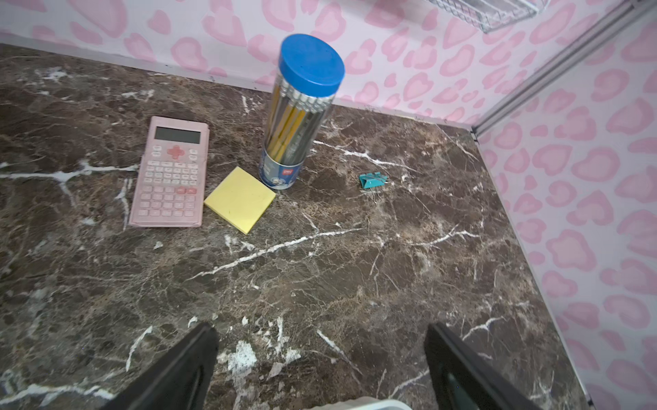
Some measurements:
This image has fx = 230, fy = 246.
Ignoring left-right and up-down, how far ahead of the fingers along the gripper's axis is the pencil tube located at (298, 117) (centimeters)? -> about 20.5 cm
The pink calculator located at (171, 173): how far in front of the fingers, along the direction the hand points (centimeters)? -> about 24.5 cm
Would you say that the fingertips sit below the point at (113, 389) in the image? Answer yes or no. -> no
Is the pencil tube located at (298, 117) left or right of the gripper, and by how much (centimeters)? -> left: 2.4 cm
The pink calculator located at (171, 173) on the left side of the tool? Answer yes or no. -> yes
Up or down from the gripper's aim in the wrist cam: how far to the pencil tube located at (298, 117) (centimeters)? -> up: 5.3 cm
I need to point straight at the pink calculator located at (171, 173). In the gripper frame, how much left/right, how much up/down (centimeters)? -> left: 21.0 cm, down: 2.2 cm
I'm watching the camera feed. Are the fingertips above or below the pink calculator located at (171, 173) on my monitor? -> below
